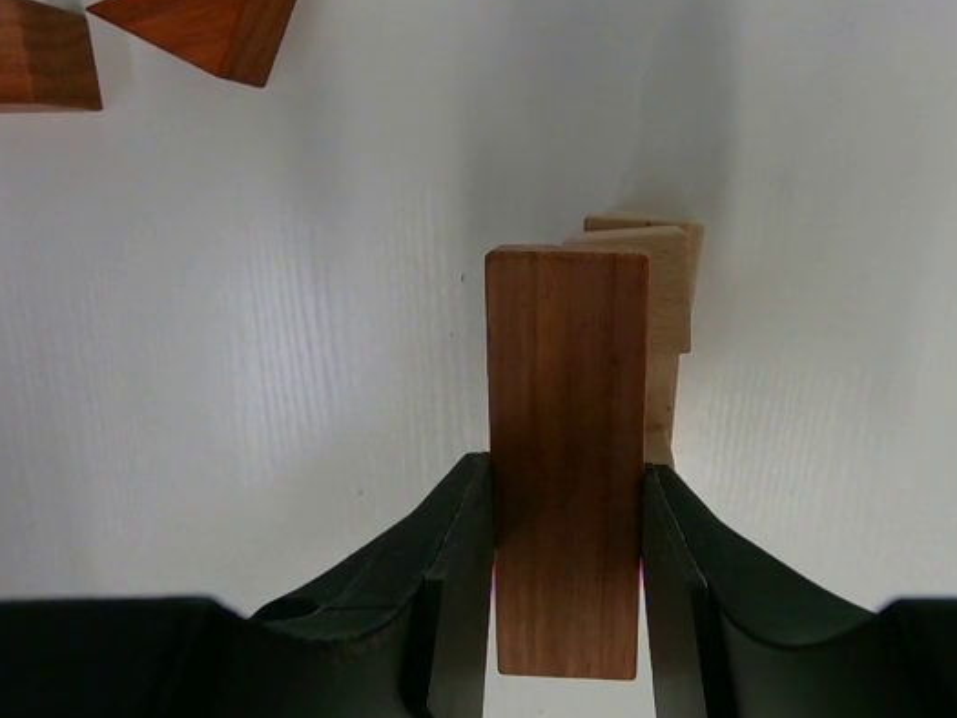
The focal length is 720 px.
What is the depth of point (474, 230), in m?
0.244
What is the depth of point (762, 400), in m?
0.255
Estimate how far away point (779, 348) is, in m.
0.250
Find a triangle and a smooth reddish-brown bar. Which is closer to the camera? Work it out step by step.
Triangle: pixel (219, 11), depth ≈ 20.2 cm
Smooth reddish-brown bar: pixel (567, 308), depth ≈ 12.9 cm
Compare the depths: 12.9 < 20.2
Answer: smooth reddish-brown bar
